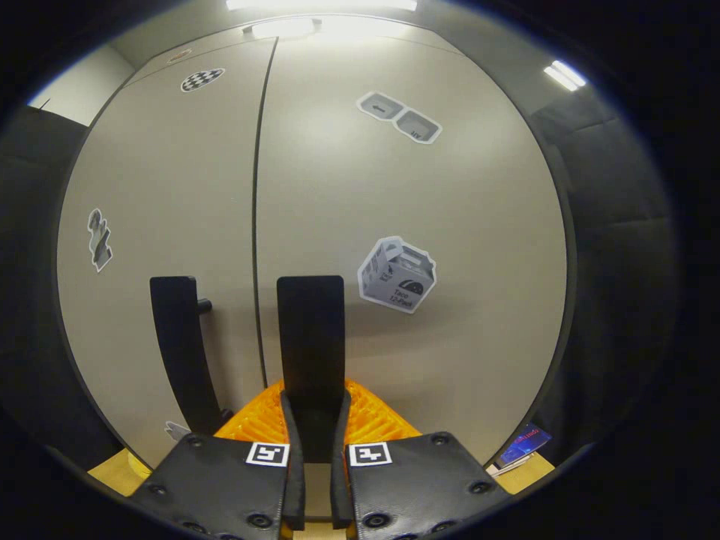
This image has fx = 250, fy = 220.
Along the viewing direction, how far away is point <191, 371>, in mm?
89
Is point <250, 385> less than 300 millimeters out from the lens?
yes
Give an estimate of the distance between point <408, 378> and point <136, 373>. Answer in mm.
220
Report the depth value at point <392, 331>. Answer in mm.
142
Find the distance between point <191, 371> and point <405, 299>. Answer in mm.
129
